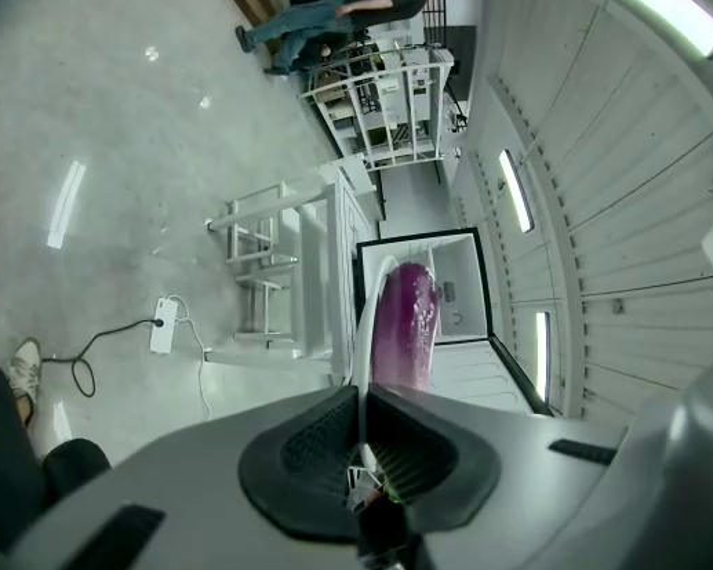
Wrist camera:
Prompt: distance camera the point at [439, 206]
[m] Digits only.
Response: 4.40

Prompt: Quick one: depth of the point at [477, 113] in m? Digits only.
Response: 2.74

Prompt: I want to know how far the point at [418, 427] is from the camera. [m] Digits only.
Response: 0.07

